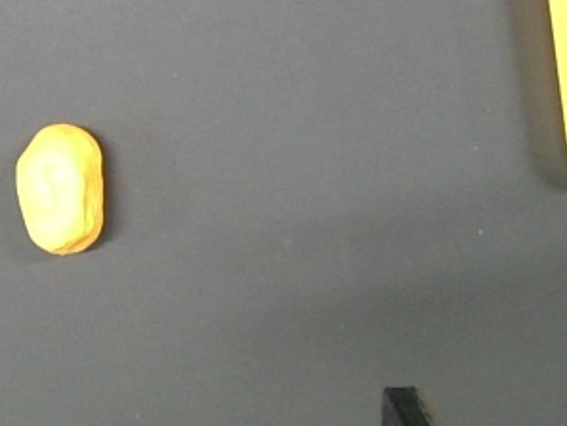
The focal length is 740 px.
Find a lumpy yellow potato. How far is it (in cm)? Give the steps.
Pixel: (62, 190)
Edges: (60, 125), (60, 255)
Size in the image = 255 - 125 = 130 px
True size ≈ 9.1 cm
Distance = focal length · true size / size in the image = 740 · 9.1 / 130 = 51.8 cm
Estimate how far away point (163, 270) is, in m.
0.568
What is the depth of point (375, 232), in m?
0.562
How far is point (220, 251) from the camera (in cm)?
56.6
